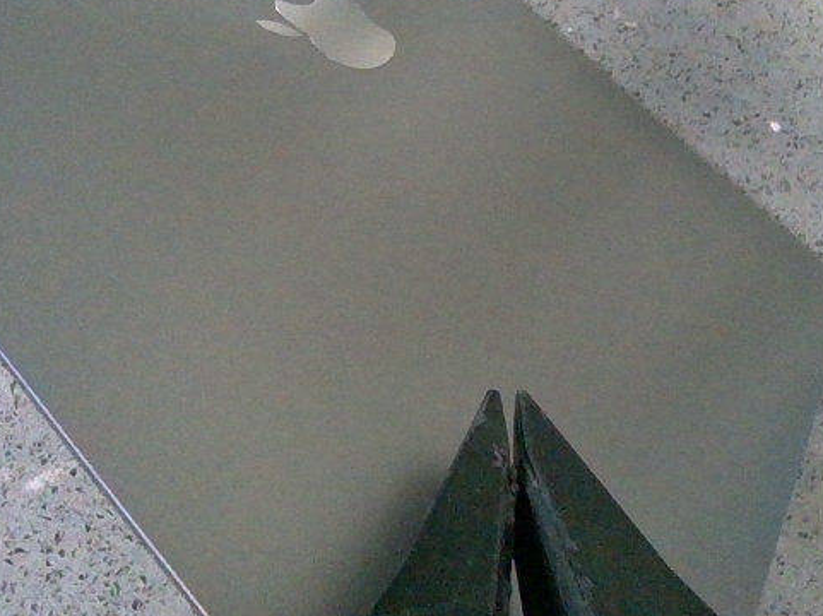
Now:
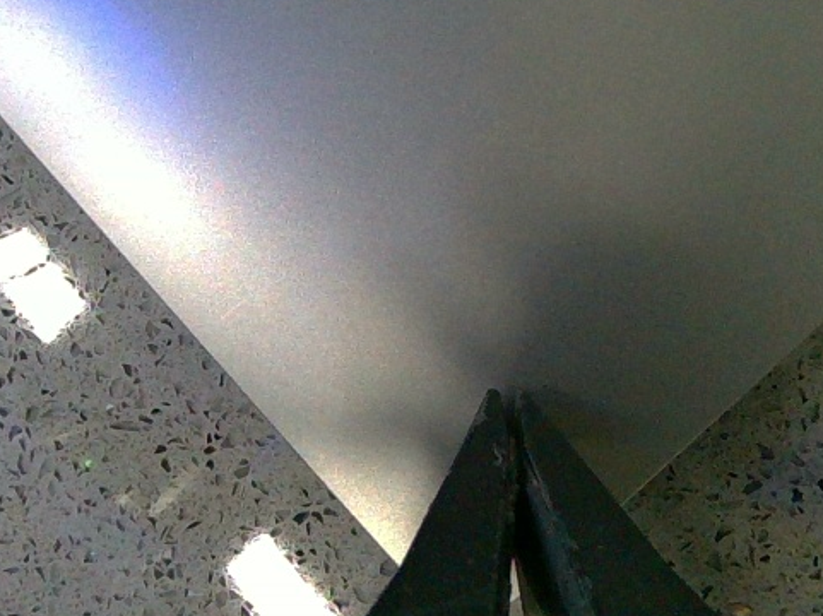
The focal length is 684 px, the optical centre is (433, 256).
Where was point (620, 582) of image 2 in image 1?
on the gripper
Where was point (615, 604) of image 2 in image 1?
on the gripper
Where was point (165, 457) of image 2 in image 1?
out of view
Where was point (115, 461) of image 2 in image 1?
out of view
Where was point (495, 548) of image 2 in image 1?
on the gripper
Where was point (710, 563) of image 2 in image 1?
out of view
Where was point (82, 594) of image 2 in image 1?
out of view
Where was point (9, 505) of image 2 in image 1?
out of view
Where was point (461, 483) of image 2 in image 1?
on the gripper
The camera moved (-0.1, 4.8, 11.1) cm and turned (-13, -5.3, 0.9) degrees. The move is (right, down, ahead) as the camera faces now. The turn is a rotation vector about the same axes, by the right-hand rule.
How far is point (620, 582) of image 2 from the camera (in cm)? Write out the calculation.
Match in image 1: it moves with the camera, so can't triangulate
Depth ≈ 6.4 cm
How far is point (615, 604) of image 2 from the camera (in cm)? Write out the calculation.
Match in image 1: it moves with the camera, so can't triangulate
Depth ≈ 6.2 cm
